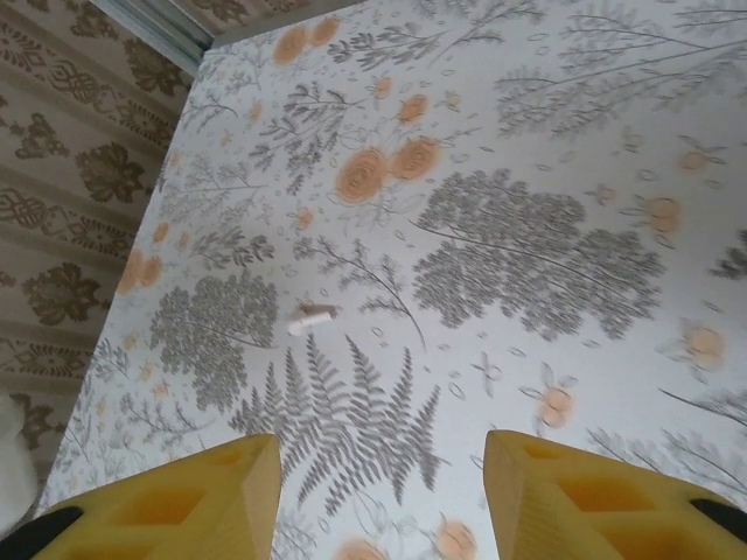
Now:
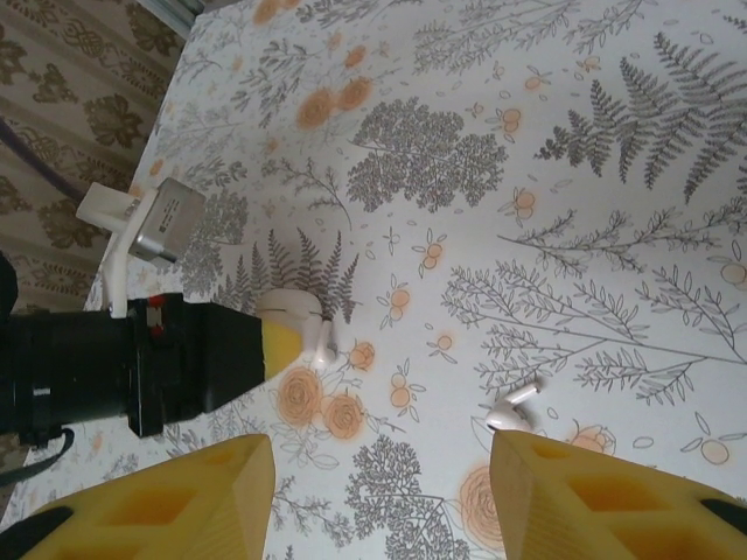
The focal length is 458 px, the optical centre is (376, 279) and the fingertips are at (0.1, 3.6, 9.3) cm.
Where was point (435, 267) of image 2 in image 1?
[562, 426]
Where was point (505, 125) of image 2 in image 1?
[655, 221]
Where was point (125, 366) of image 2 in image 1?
out of view
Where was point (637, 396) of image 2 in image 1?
out of view
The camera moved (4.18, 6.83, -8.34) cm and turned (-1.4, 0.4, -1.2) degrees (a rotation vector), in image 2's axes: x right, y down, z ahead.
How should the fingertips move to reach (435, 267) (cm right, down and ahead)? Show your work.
Same point in image 1: (562, 426)
Lens distortion: small
Without the rotation = (562, 426) rotated by (1.4, -0.4, 1.2) degrees = (554, 417)
Parallax in y = 417 - 267 = 150 px
Pixels from centre = 417 - 279 = 138 px
Depth = (focal length × move down - pixels from centre × move ahead) / parallax = (458 × 6.83 - 138 × (-8.34)) / 150 = (3128.14 - (-1150.92)) / 150 = 4279.06 / 150 = 28.5 cm
Right of the camera = (x - centre x) × depth / focal length = (435 - 376) × 28.5 / 458 = 3.7 cm
Down from the camera = (y - centre y) × depth / focal length = (267 - 279) × 28.5 / 458 = -0.7 cm
Offset = (right, down, depth) - fingertips = (3.7, -0.7, 28.5) - (0.1, 3.6, 9.3) = (3.6, -4.3, 19.2) cm
Is that point where the fingertips would close? no
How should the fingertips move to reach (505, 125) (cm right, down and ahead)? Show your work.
Same point in image 1: (655, 221)
Lens distortion: small
Without the rotation = (655, 221) rotated by (1.4, -0.4, 1.2) degrees = (653, 216)
Parallax in x = 653 - 505 = 148 px
Pixels from centre = 653 - 376 = 277 px
Depth = (focal length × move right - pixels from centre × move ahead) / parallax = (458 × 4.18 - 277 × (-8.34)) / 148 = (1914.44 - (-2310.18)) / 148 = 4224.62 / 148 = 28.5 cm
Right of the camera = (x - centre x) × depth / focal length = (505 - 376) × 28.5 / 458 = 8.0 cm
Down from the camera = (y - centre y) × depth / focal length = (125 - 279) × 28.5 / 458 = -9.6 cm
Offset = (right, down, depth) - fingertips = (8.0, -9.6, 28.5) - (0.1, 3.6, 9.3) = (7.9, -13.2, 19.2) cm
Is that point where the fingertips would close? no
